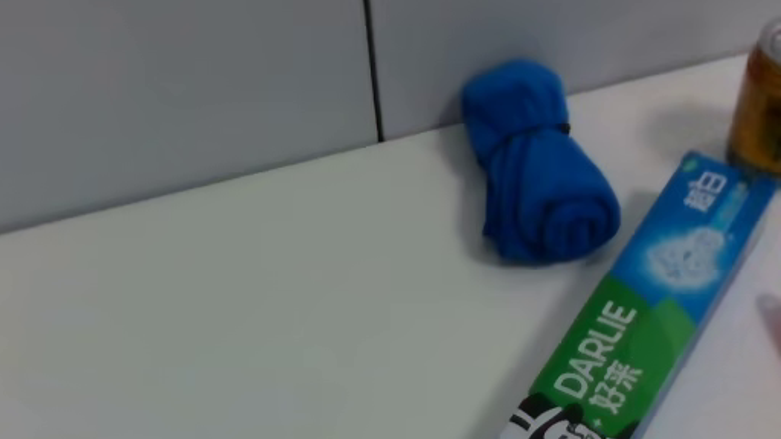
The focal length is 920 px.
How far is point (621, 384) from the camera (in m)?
0.473
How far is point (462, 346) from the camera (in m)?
0.557
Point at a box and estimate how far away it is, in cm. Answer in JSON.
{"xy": [630, 365], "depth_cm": 47.9}
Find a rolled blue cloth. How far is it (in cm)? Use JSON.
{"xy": [539, 185], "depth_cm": 54.8}
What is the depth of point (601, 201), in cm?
54.6
